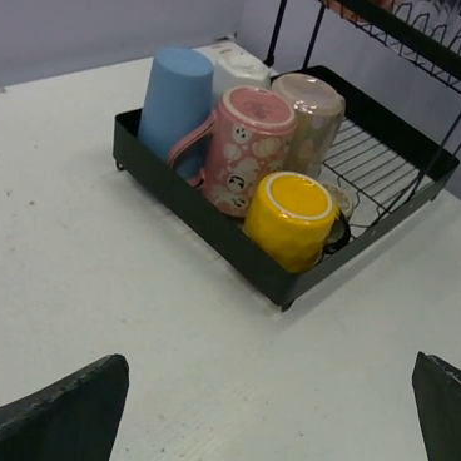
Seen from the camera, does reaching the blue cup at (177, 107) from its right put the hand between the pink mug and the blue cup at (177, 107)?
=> yes
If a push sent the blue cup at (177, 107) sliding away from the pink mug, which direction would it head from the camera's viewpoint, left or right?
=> left
